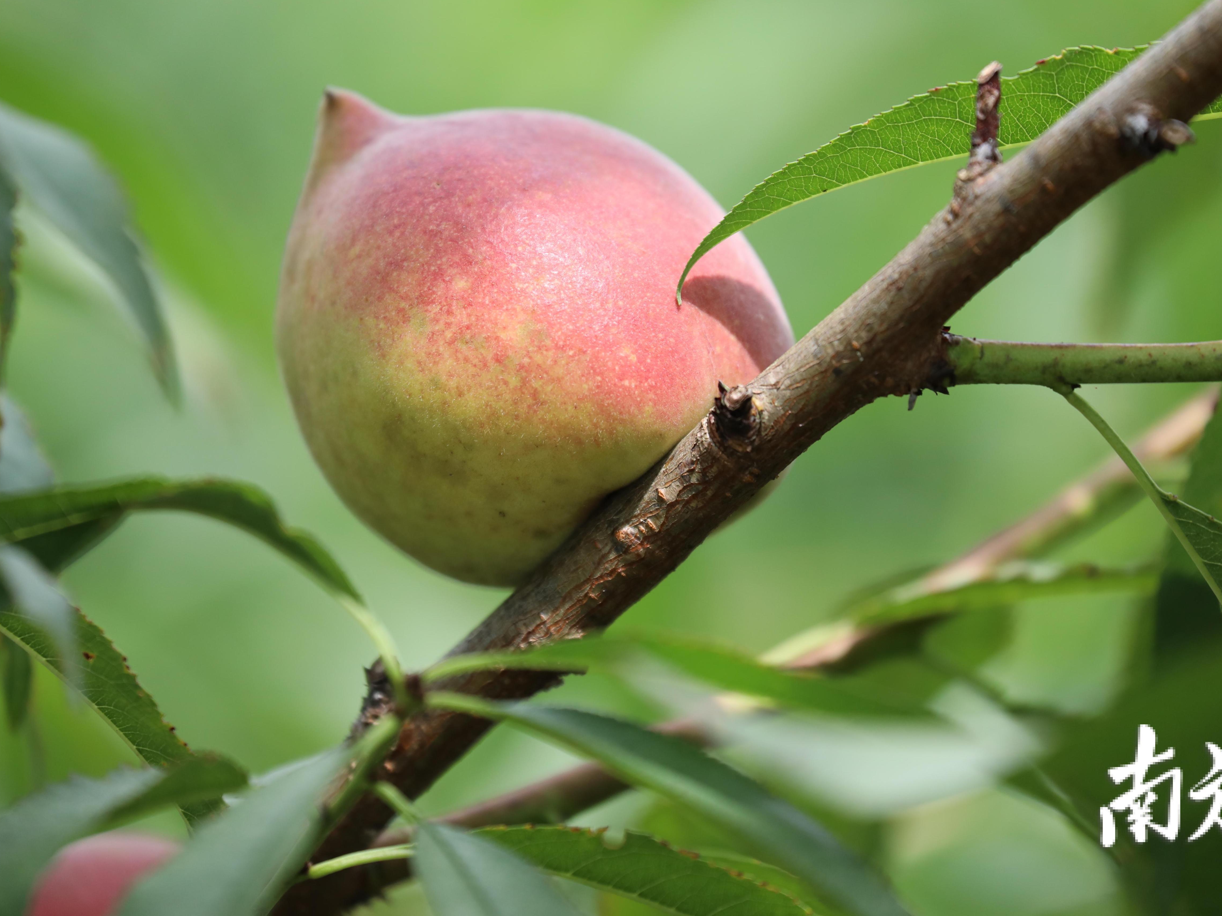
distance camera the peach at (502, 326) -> 243 mm
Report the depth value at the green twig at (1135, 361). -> 226 mm
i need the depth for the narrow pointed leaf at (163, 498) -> 212 mm
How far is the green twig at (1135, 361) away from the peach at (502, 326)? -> 74 mm
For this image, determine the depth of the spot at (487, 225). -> 250 mm
